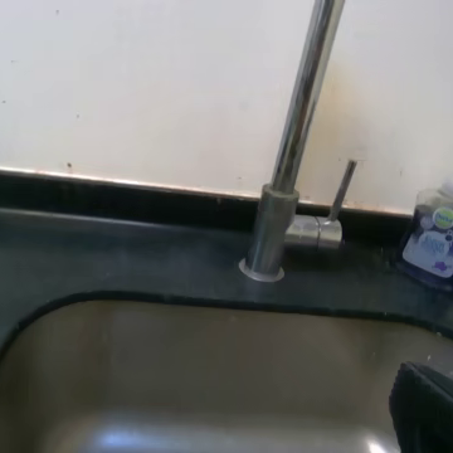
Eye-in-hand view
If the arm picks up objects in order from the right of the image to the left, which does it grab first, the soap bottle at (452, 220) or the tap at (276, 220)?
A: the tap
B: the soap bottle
B
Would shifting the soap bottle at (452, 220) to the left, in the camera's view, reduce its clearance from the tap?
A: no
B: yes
B
